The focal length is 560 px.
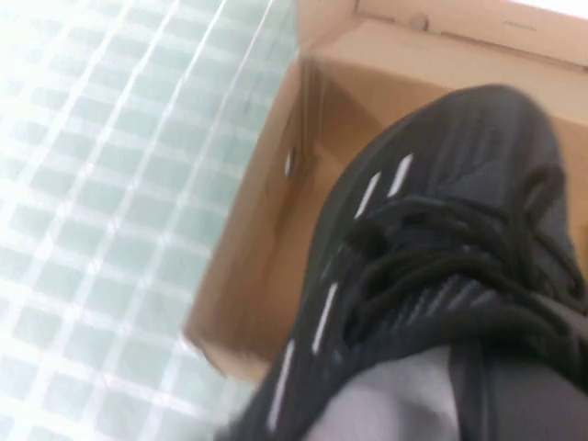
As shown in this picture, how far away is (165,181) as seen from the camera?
540 millimetres

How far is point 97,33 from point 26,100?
0.11 m

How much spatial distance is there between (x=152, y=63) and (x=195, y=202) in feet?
0.60

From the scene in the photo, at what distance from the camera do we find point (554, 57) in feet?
1.79

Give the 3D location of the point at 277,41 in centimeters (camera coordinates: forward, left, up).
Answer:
(60.9, 1.6, 20.7)

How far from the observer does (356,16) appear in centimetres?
56.3

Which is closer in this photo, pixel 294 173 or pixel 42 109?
pixel 294 173

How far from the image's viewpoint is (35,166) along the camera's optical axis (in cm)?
55.8

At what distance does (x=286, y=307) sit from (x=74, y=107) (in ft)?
1.06

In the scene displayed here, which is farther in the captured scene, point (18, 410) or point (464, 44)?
point (464, 44)

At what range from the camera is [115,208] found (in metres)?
0.53

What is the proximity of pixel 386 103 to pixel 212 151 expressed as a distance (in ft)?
0.65

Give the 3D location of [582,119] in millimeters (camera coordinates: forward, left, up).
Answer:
(380, -197, 76)

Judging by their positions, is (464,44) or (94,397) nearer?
(94,397)

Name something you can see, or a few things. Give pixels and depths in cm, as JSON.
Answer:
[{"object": "box wall", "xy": [267, 277], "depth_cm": 46.7}]

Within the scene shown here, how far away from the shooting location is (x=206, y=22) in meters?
0.63

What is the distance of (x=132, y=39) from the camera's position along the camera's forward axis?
24.50 inches

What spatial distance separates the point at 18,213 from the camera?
0.54 metres
